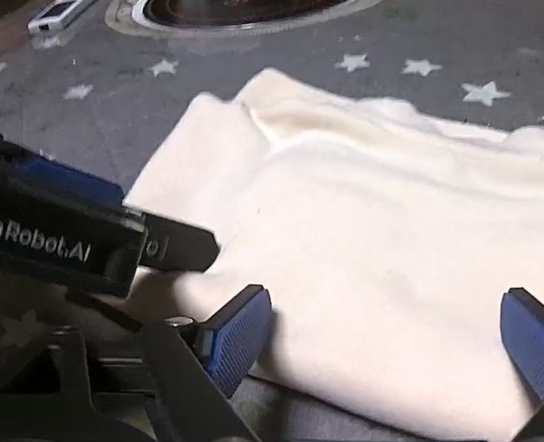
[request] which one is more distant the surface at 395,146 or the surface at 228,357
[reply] the surface at 395,146
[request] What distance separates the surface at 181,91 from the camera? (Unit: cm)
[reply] roughly 35 cm
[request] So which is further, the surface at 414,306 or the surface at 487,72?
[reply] the surface at 487,72
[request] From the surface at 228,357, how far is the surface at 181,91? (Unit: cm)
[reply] roughly 27 cm
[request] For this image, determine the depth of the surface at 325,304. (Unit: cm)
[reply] roughly 17 cm
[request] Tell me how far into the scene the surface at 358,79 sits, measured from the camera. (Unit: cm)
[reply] roughly 33 cm
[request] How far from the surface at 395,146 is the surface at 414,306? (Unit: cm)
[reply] roughly 10 cm
